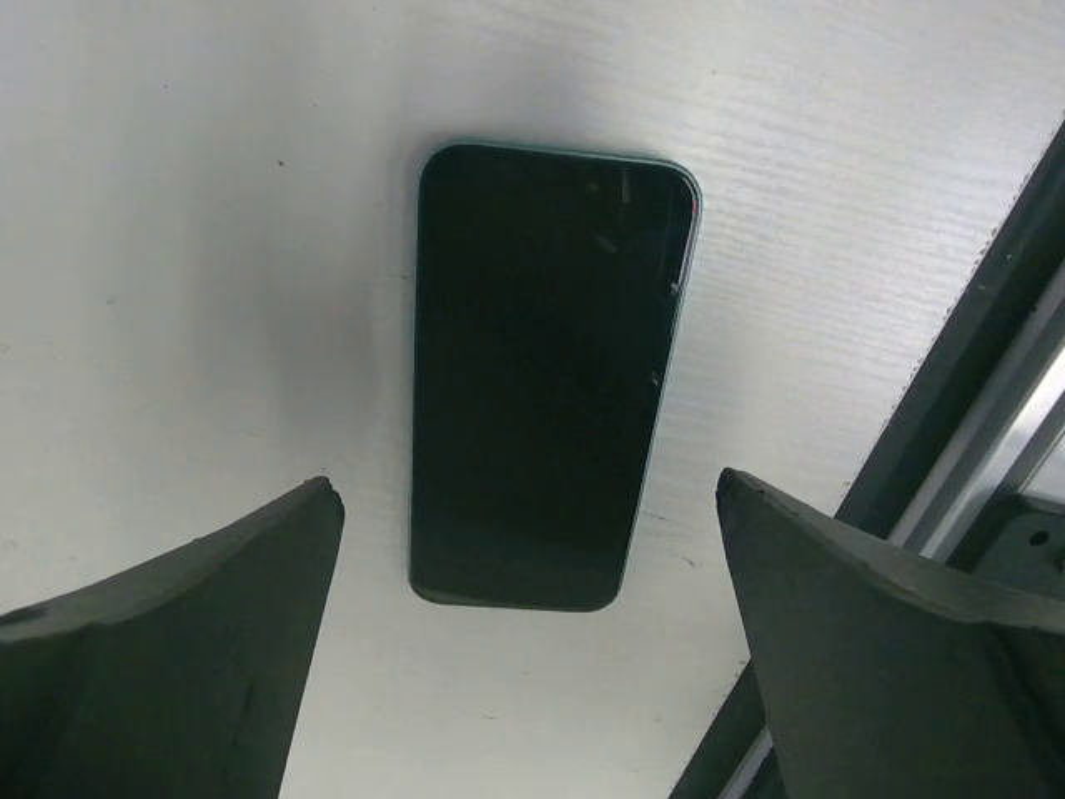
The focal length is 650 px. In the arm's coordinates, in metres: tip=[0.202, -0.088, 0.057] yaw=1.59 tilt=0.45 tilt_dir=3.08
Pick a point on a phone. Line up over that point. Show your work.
Phone: pixel (553, 253)
Spot straight below the gripper: (525, 409)
Gap right in the picture ≈ 0.008 m
Gap up in the picture ≈ 0.044 m
Picture right, in the arm's axes = (cos(yaw), sin(yaw)) = (cos(1.59), sin(1.59)) = (-0.019, 1.000)
Picture up, in the arm's axes = (-sin(yaw), cos(yaw)) = (-1.000, -0.019)
Move = gap right × picture right + gap up × picture up = 0.008 × (-0.019, 1.000) + 0.044 × (-1.000, -0.019) = (-0.044, 0.007) m
Goal = tip + move = (0.202, -0.088) + (-0.044, 0.007) = (0.158, -0.081) m
Length of the move = √((-0.044)² + 0.007²) = 0.045 m
Lined up before the move (within 0.02 m)? 0.045 ≥ 0.02, so no
